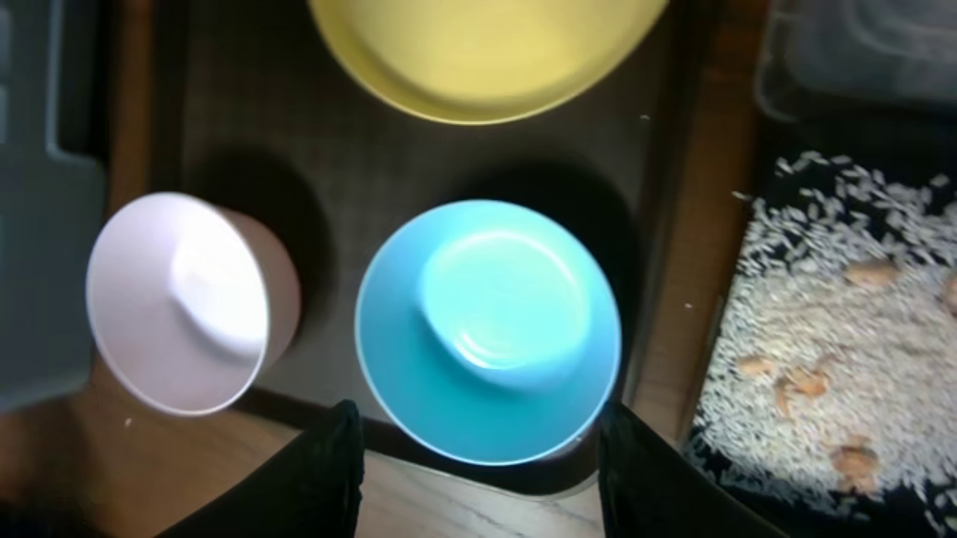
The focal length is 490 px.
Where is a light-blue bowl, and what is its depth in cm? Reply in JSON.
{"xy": [494, 413], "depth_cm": 24.6}
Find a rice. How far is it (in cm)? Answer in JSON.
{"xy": [799, 316], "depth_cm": 22.0}
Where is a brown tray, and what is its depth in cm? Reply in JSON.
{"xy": [280, 142], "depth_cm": 28.1}
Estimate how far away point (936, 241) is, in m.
0.21
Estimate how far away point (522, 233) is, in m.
0.23
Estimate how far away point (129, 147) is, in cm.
31.1
